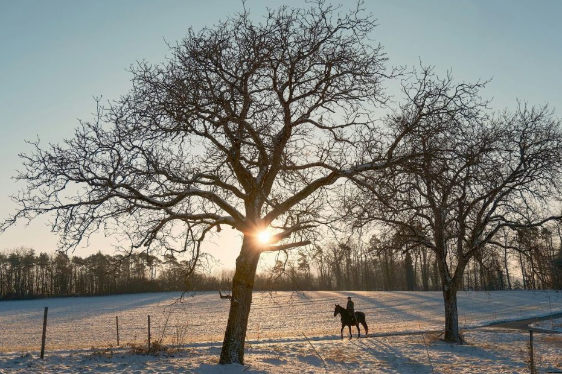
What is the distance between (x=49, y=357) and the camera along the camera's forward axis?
38.6 ft

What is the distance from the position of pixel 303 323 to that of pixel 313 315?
557cm

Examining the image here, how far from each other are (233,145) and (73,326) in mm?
33375

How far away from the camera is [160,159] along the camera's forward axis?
11.2 m

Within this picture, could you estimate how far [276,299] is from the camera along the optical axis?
183 feet

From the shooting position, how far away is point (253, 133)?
10.8 meters

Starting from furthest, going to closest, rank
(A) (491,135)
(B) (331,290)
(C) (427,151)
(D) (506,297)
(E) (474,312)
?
(B) (331,290)
(D) (506,297)
(E) (474,312)
(A) (491,135)
(C) (427,151)

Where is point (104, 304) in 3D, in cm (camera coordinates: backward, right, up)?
(-5966, -2618, -1745)

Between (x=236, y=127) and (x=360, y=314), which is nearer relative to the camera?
(x=236, y=127)

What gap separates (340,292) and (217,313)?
31.7 metres

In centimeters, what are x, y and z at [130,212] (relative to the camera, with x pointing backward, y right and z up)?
(-1102, -413, -70)

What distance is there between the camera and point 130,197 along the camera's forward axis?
1075 cm

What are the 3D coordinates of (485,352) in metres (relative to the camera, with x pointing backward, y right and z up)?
(-15.79, 8.21, -6.65)

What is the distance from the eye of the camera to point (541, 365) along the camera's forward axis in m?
12.8

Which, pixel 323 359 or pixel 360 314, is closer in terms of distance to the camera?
pixel 323 359

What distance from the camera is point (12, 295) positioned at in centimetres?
7687

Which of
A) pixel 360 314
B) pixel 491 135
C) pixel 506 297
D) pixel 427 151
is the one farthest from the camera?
pixel 506 297

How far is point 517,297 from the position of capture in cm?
5318

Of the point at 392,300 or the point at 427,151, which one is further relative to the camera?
the point at 392,300

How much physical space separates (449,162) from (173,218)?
760 cm

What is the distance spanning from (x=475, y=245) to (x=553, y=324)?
14.1m

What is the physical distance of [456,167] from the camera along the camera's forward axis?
1085cm

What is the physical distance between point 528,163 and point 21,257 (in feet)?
295
